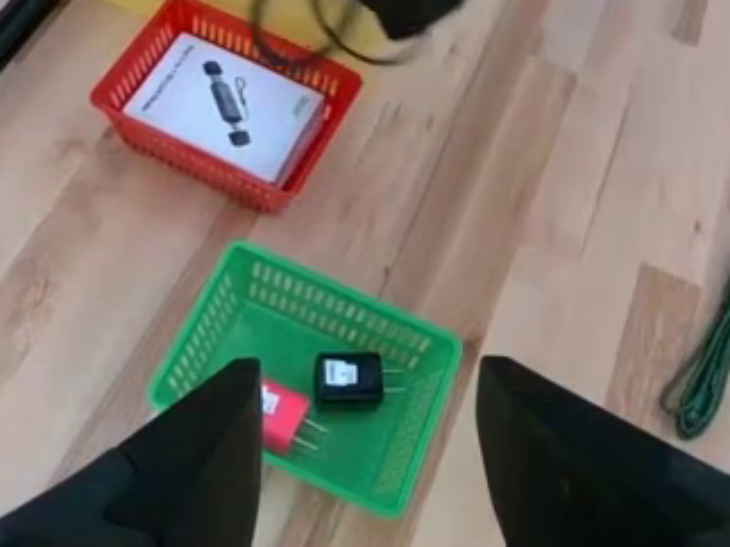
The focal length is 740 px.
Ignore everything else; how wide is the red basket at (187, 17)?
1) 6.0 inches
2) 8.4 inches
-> 1) 6.0 inches
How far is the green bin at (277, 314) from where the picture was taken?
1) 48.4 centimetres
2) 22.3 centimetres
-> 1) 48.4 centimetres
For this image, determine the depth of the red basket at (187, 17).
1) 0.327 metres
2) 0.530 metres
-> 2) 0.530 metres
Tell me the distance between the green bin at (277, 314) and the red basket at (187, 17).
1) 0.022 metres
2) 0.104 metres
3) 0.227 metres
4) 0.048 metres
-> 3) 0.227 metres
